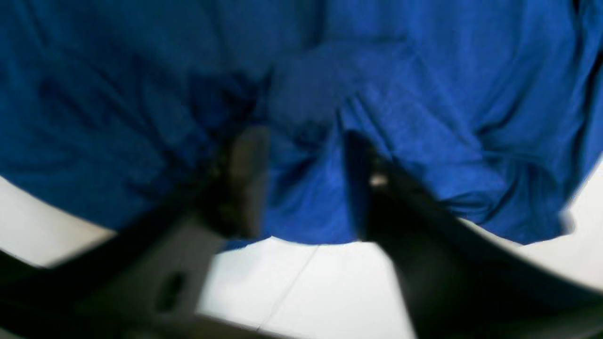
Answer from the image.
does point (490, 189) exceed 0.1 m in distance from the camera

Yep

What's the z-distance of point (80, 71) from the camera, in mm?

147 mm

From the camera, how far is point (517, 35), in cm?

16.7 cm

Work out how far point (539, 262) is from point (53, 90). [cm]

47.5 cm

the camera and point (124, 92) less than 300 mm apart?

Yep

